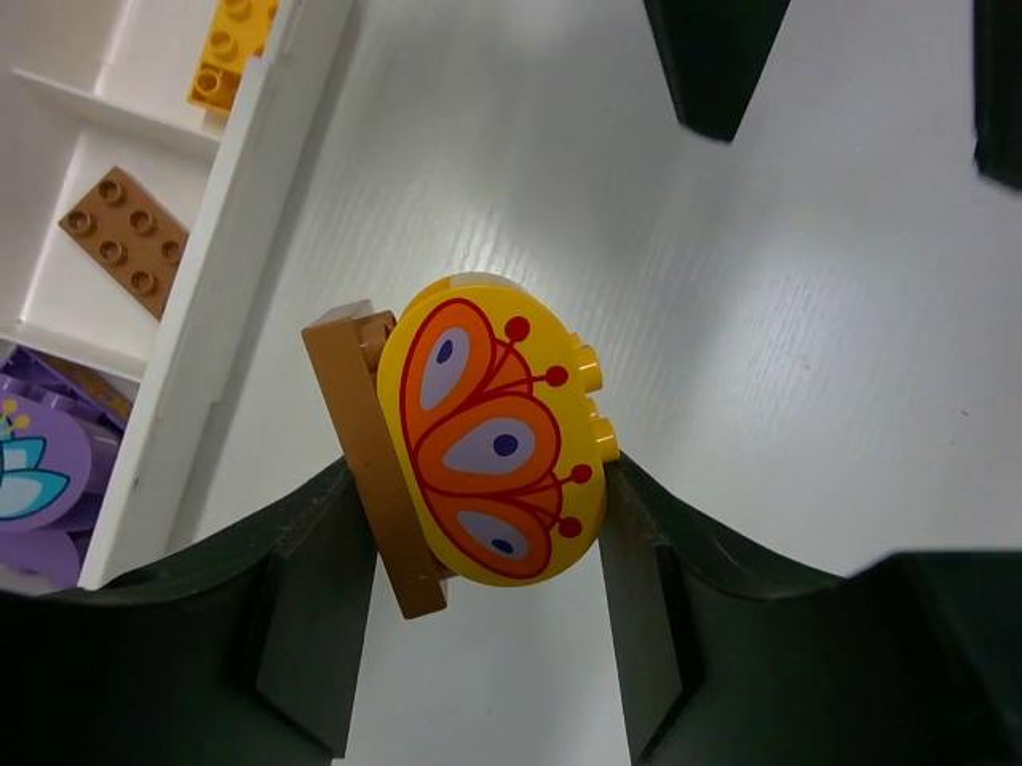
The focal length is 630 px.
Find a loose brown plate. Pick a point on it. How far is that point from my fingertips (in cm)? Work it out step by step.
Where the fingertips would meet: at (488, 461), depth ≈ 14.9 cm
Loose brown plate: at (130, 240), depth ≈ 23.4 cm
Forward = object depth - fingertip depth = 23.4 - 14.9 = 8.5 cm
Right of the fingertips ≈ -13.9 cm
Down from the fingertips ≈ -7.3 cm
Distance = √(forward² + right² + down²) = √(8.5² + (-13.9)² + (-7.3)²) = 17.9 cm
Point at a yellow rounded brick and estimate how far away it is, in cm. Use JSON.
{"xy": [497, 433], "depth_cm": 11.8}
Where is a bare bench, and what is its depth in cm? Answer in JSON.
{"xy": [767, 319], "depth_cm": 25.8}
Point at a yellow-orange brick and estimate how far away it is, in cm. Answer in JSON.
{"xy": [225, 55], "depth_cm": 22.5}
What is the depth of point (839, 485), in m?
0.260
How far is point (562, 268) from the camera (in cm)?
25.5
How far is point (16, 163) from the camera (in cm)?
22.2
